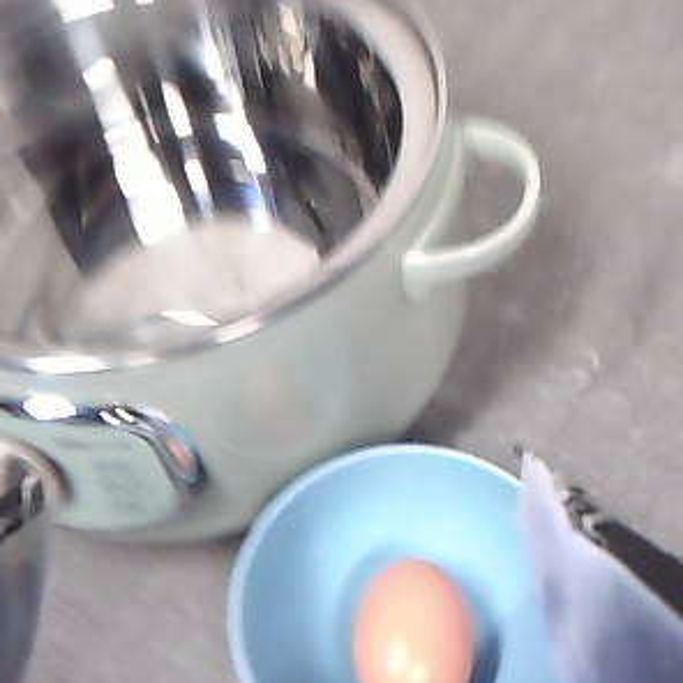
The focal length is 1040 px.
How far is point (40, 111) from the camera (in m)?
0.468
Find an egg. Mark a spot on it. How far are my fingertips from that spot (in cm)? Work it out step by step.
Where the fingertips would meet: pixel (294, 506), depth ≈ 13.4 cm
Egg: pixel (416, 642), depth ≈ 35.1 cm
Ahead = object depth - fingertip depth = 35.1 - 13.4 = 21.7 cm
Right of the fingertips ≈ 4.1 cm
Down from the fingertips ≈ 8.8 cm
Distance = √(ahead² + right² + down²) = √(21.7² + 4.1² + 8.8²) = 23.8 cm
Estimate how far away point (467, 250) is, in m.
0.348
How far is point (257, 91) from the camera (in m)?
0.477
